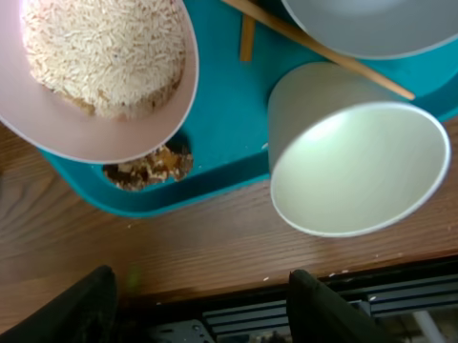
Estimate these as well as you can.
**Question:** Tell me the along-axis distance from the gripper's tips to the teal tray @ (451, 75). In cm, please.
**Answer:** 13.0 cm

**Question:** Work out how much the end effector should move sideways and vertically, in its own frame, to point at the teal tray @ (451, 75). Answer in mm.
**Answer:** 157 mm to the right; 42 mm up

